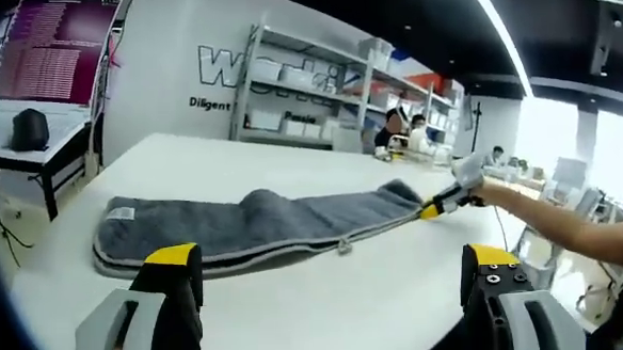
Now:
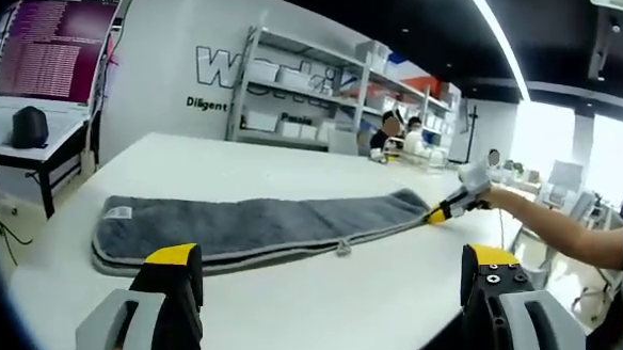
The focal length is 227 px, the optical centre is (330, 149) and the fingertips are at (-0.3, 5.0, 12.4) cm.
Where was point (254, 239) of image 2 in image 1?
[255, 238]
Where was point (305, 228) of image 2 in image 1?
[306, 227]
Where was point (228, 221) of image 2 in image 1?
[230, 221]
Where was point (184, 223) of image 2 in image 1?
[186, 224]
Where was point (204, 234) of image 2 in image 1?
[206, 234]
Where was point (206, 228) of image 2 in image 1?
[208, 229]
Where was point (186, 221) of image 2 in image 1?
[188, 222]
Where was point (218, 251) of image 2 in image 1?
[220, 251]
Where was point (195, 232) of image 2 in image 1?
[197, 232]
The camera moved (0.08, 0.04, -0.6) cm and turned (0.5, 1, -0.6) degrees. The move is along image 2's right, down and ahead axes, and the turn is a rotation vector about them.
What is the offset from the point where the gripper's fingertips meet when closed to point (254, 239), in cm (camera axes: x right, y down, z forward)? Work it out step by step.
In image 1: (255, 238)
Lens distortion: small
With the camera's turn undone = (255, 238) rotated by (-0.5, -1, 0.6) degrees = (249, 240)
Shift in x = 249 − 254 = -5 px, too small to triangulate
Depth by eye ≈ 28.5 cm
Right of the camera ≈ -10.6 cm
Down from the camera ≈ 12.5 cm
Offset = (right, down, depth) − fingertips = (-10.6, 12.5, 28.5) − (-0.3, 5.0, 12.4) = (-10.3, 7.5, 16.1) cm
Is that point where the fingertips would close? no
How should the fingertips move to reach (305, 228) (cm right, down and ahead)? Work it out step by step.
In image 1: (306, 227)
Lens distortion: small
With the camera's turn undone = (306, 227) rotated by (-0.5, -1, 0.6) degrees = (301, 229)
Shift in x = 301 − 305 = -4 px, too small to triangulate
Depth by eye ≈ 35.4 cm
Right of the camera ≈ -4.1 cm
Down from the camera ≈ 13.0 cm
Offset = (right, down, depth) − fingertips = (-4.1, 13.0, 35.4) − (-0.3, 5.0, 12.4) = (-3.8, 8.0, 23.0) cm
Is that point where the fingertips would close? no
